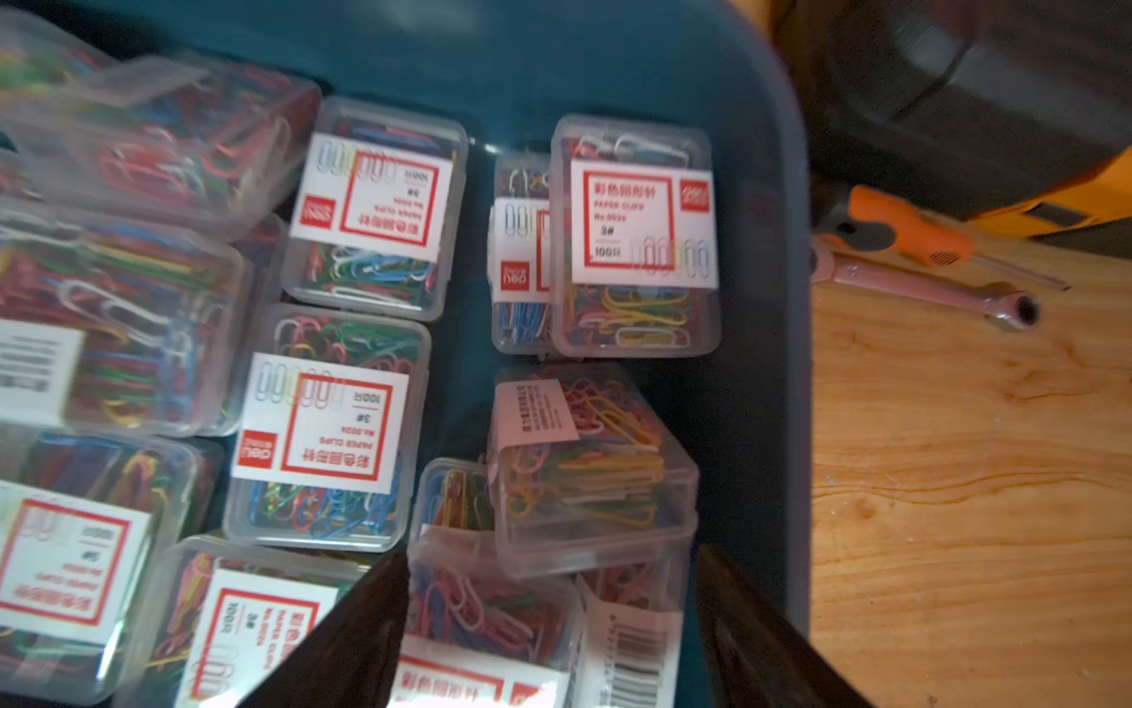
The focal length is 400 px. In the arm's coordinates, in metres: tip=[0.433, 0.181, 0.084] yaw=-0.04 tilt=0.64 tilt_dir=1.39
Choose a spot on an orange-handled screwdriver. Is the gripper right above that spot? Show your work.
Orange-handled screwdriver: pixel (862, 217)
Going straight down, the gripper lands at: (555, 566)
Offset right in the picture ≈ 0.134 m
Offset up in the picture ≈ 0.112 m
Picture right, in the arm's axes = (cos(yaw), sin(yaw)) = (cos(-0.04), sin(-0.04)) = (0.999, -0.040)
Picture up, in the arm's axes = (-sin(yaw), cos(yaw)) = (0.040, 0.999)
Move = offset right × picture right + offset up × picture up = 0.134 × (0.999, -0.040) + 0.112 × (0.040, 0.999) = (0.138, 0.107) m
New position = tip + move = (0.433, 0.181) + (0.138, 0.107) = (0.571, 0.288) m
Length of the move = √(0.138² + 0.107²) = 0.175 m
Lined up (within 0.02 m)? 0.175 ≥ 0.02, so no
